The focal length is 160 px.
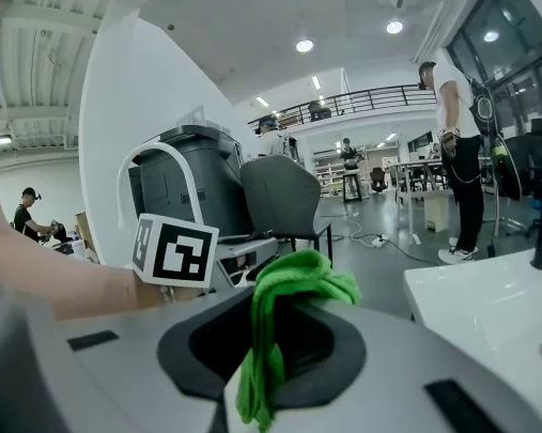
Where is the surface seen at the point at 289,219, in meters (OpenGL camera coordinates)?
(0.089, -0.016, -0.791)

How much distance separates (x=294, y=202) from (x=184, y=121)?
2.116 m

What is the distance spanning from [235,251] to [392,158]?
6.292m

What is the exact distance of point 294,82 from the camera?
4721 mm

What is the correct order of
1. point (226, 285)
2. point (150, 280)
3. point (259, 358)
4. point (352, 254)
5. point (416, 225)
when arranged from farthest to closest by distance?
point (416, 225) > point (352, 254) > point (226, 285) > point (150, 280) > point (259, 358)

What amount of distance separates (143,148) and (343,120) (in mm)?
5732

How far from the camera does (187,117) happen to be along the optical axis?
6.000ft

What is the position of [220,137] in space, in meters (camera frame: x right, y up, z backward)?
(-0.252, 0.397, -0.739)

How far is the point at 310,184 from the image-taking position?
705 mm

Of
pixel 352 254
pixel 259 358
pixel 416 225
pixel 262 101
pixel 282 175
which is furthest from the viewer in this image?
pixel 262 101

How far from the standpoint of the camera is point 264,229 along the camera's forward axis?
903 mm

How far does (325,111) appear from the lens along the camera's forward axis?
4.702 m

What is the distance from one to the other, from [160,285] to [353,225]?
241.9 centimetres

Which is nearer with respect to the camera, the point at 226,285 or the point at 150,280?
the point at 150,280

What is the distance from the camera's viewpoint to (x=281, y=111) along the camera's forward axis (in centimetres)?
519.4

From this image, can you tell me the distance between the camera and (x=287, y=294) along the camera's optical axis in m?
0.088

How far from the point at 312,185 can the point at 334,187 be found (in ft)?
14.045

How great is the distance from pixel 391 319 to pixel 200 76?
3.566 metres

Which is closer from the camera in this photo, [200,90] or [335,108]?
[200,90]

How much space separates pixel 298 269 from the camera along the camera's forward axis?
92 mm

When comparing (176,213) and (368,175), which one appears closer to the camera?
(176,213)

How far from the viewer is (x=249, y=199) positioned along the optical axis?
85.8 cm

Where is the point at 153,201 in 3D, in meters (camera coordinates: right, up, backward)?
(-0.623, 0.076, -0.742)
